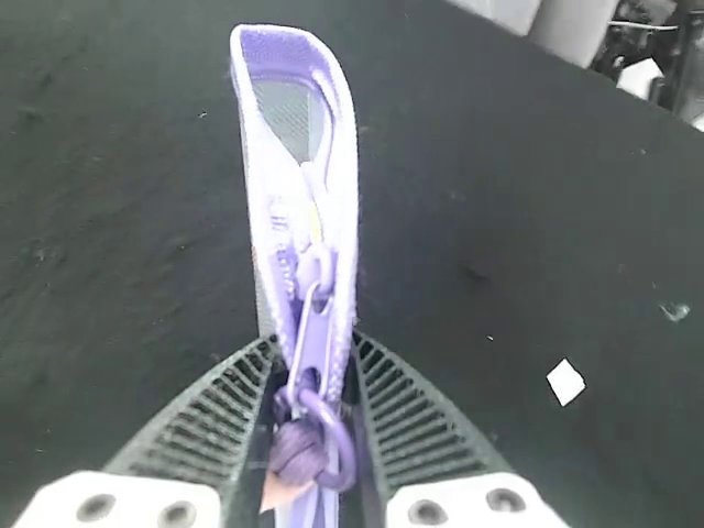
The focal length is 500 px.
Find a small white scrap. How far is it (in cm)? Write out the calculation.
Pixel: (565, 383)
Edge pixels: (552, 368), (576, 396)
Size in the image = sqrt((576 - 552)^2 + (396 - 368)^2) = 37 px
Real size ≈ 2.4 cm
Distance from the camera = focal length * real size / size in the image = 500 * 2.4 / 37 = 32.4 cm
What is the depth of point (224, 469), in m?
0.085
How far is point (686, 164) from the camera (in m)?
0.412
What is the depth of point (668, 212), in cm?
39.6
